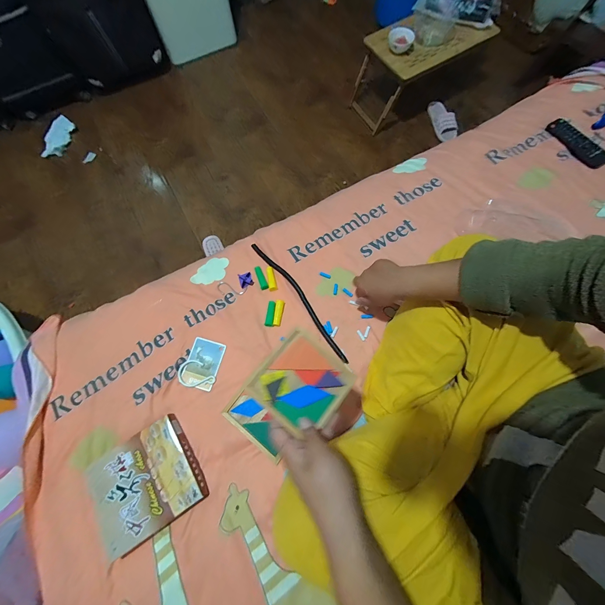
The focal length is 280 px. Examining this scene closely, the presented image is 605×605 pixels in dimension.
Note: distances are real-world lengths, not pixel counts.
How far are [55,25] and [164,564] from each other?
2074 millimetres

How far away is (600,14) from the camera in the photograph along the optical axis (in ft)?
3.790

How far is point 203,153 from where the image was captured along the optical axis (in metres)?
1.429

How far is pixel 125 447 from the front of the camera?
518mm

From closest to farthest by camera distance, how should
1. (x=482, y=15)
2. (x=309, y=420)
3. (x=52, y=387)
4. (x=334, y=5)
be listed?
(x=309, y=420), (x=52, y=387), (x=482, y=15), (x=334, y=5)

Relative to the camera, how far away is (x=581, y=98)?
2.546ft

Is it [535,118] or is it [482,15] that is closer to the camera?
[535,118]

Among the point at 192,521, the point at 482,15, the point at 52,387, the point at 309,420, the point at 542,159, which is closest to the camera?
the point at 309,420

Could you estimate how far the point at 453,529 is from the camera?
0.345 m

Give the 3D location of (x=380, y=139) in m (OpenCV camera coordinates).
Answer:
(0.387, -0.804, 1.360)

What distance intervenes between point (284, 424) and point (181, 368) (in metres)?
0.349

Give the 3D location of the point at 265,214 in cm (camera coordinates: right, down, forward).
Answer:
(-17.1, -40.2, 125.8)

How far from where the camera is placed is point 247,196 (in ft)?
4.217

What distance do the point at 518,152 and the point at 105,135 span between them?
1.815 meters

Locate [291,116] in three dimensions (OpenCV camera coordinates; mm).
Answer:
(-60, -1028, 1518)

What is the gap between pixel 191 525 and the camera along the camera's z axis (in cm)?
48.4

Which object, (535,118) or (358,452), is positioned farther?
(535,118)

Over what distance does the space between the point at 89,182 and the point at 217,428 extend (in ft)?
4.874

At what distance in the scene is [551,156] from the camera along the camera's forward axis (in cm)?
72.9

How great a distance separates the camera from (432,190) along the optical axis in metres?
0.708

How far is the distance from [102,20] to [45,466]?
187.0 cm

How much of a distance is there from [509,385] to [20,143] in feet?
7.516
